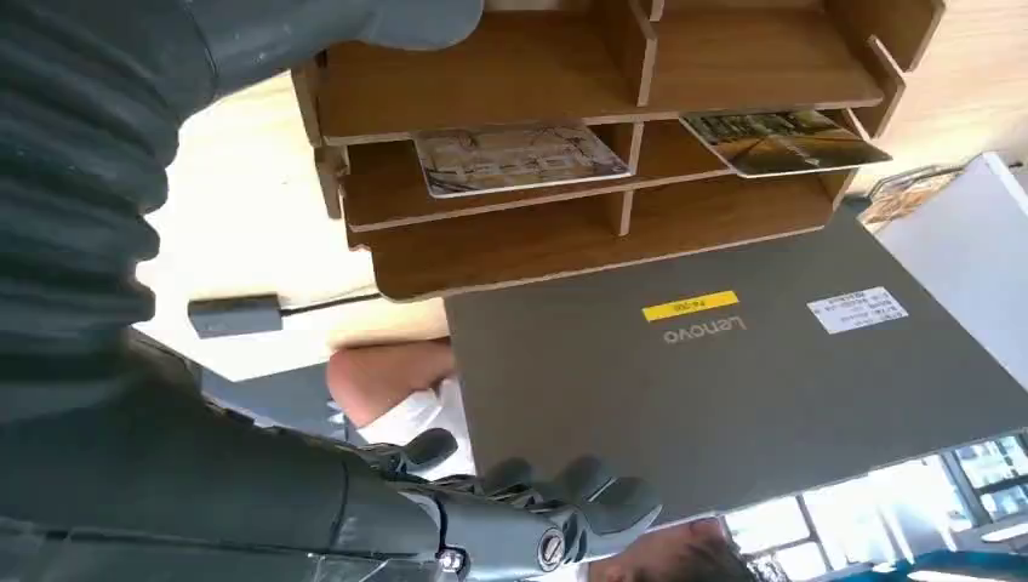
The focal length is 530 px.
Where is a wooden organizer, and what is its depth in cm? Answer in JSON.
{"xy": [607, 232], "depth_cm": 21.2}
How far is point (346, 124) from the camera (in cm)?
15.5
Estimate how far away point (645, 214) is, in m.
0.218
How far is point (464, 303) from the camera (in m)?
0.415
